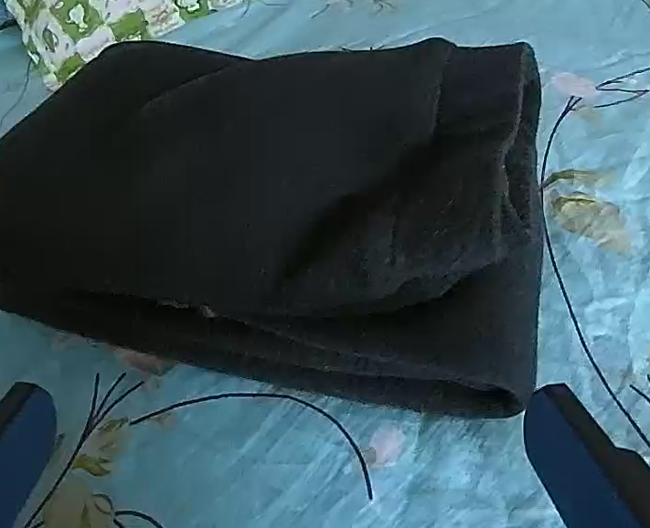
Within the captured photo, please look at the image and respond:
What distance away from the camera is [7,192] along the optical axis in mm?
209

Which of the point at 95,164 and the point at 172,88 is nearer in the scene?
the point at 95,164

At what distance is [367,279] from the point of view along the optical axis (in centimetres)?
15.9

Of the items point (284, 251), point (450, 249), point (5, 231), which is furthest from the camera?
point (5, 231)

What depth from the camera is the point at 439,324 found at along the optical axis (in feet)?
0.544

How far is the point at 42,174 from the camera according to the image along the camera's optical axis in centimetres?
21.1

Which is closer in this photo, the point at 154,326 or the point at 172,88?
the point at 154,326

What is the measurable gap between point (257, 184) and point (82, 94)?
0.402ft

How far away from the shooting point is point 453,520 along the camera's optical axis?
155 mm

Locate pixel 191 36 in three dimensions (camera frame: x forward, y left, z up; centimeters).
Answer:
(45.1, 11.5, 19.8)

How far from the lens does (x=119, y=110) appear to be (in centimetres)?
22.7

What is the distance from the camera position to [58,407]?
0.196 metres

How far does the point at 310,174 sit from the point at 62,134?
120 millimetres

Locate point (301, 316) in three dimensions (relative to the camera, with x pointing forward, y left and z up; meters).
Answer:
(0.176, 0.007, -0.016)

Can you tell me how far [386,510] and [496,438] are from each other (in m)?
0.043

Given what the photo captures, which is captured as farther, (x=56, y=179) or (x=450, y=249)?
(x=56, y=179)

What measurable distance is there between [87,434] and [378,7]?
15.30 inches

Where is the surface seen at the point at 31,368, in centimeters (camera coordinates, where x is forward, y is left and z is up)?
(21.1, 12.2, -4.6)

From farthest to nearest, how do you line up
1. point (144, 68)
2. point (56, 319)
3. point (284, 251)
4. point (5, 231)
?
point (144, 68) > point (56, 319) > point (5, 231) > point (284, 251)

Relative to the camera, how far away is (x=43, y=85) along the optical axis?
1.445 ft

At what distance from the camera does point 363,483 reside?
0.551 ft

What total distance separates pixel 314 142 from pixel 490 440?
117 millimetres

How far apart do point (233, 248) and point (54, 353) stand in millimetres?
103
